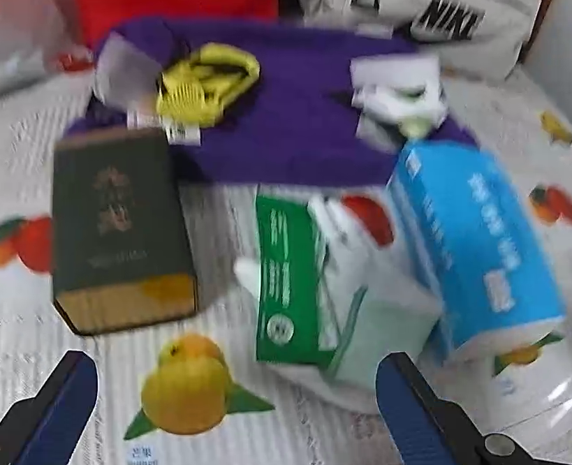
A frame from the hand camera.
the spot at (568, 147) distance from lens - 46.6 cm
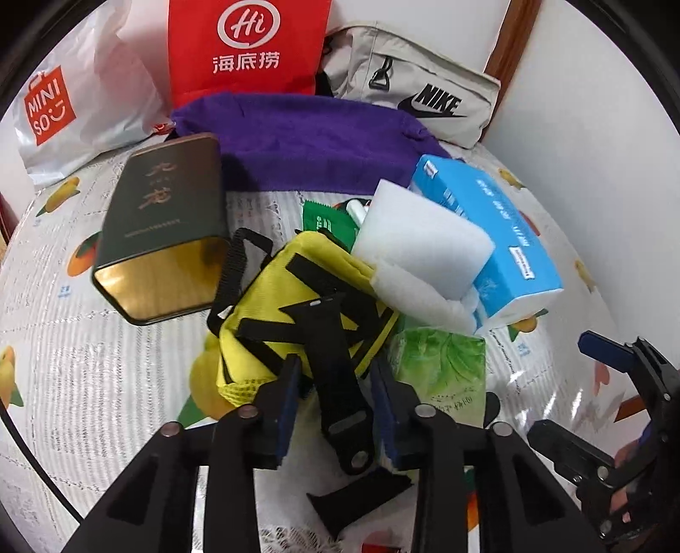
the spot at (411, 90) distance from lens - 30.5 cm
